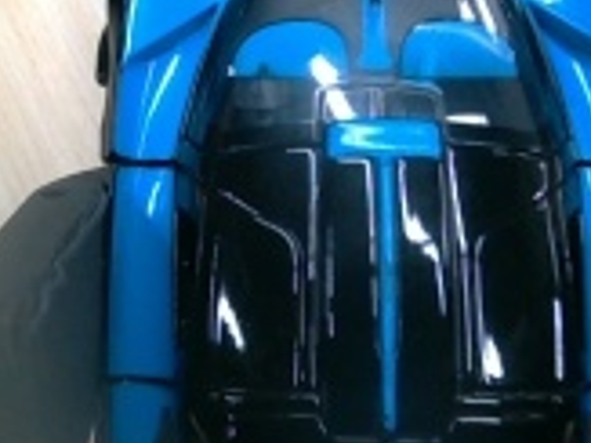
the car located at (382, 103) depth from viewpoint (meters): 0.079
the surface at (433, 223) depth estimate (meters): 0.077
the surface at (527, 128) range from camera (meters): 0.080
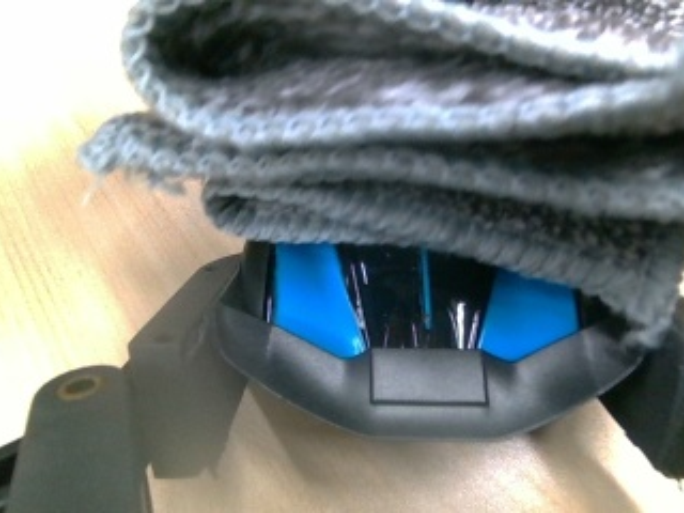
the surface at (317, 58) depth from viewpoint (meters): 0.063
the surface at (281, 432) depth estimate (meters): 0.096
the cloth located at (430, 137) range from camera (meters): 0.057
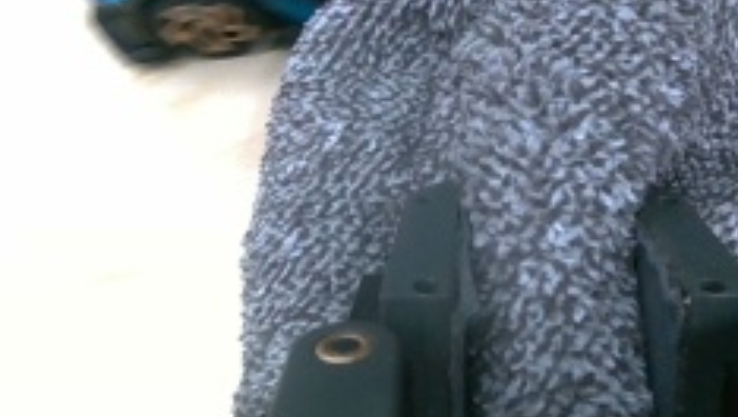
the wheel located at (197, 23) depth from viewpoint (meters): 0.138
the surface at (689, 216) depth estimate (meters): 0.077
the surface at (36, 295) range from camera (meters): 0.139
